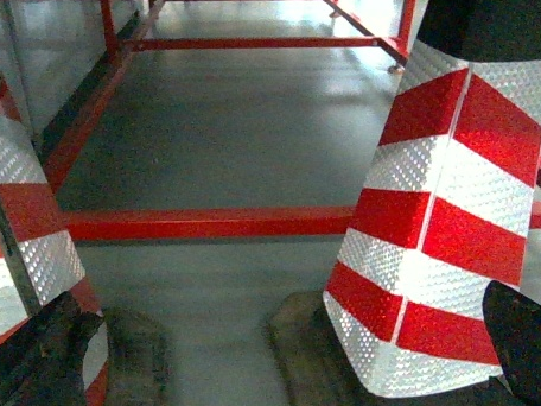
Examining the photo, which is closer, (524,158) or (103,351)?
(524,158)

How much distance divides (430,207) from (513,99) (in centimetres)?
12.9

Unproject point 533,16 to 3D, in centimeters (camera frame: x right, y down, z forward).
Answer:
(23.6, -16.9, 44.7)

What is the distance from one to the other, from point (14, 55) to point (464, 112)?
1027 millimetres

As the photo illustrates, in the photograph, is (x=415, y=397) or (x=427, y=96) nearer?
(x=427, y=96)

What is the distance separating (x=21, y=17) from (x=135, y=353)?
888 mm

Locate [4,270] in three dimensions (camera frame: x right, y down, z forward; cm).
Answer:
(-23.3, 5.9, 40.4)

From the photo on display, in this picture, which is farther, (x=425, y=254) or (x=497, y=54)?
(x=425, y=254)

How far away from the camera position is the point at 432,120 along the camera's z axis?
0.491 m

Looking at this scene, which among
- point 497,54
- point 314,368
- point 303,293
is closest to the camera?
point 497,54

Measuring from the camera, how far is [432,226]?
518 mm

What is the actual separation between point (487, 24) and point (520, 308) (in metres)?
0.420

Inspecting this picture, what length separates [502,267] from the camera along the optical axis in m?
0.565

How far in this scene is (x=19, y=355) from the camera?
74 mm

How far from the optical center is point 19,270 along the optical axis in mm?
407

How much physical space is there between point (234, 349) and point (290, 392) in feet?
0.405

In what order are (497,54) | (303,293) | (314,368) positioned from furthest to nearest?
(303,293) > (314,368) > (497,54)

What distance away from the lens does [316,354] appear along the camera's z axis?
74.6 centimetres

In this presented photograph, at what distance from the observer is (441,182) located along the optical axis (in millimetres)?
499

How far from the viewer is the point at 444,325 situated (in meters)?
0.579

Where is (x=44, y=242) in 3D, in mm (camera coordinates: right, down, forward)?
(-225, 40, 464)

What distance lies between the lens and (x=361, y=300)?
629 mm

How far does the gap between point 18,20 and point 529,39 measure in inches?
43.09
